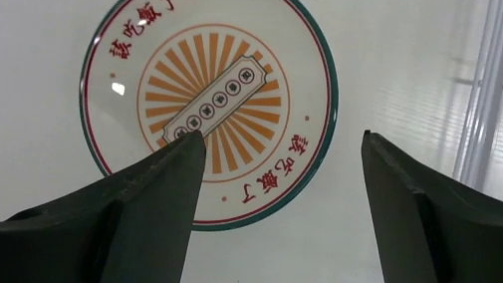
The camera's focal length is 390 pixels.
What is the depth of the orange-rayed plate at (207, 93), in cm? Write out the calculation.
True size ≈ 19.8 cm
Edge pixels: (100, 25), (323, 157)
Size in the image = √((323 − 100)² + (157 − 25)²) = 259 px
Distance = focal length × true size ÷ size in the image = 390 × 19.8 ÷ 259 = 29.8 cm
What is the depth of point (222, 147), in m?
0.306
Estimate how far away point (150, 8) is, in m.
0.304
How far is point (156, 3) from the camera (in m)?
0.303
